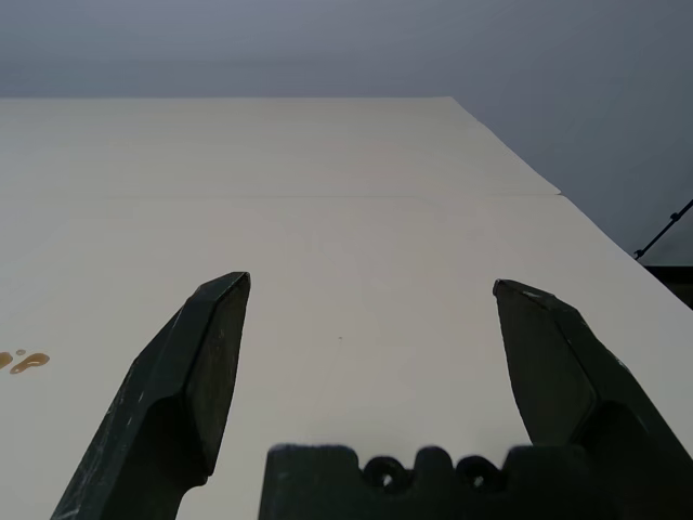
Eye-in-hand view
Estimate, in the real 3D scene, the distance from the spot at (197, 413) to the spot at (531, 498).
=> 2.2 inches.
What is the distance between the camera and the spot at (523, 361)?
=> 4.1 inches.
Roughly how far is the spot at (160, 418) from the spot at (596, 362) in the actual scene?
=> 3.2 inches.
Does the spot at (197, 413) lie beyond 1 inch of the camera? Reply YES or NO.
=> YES.
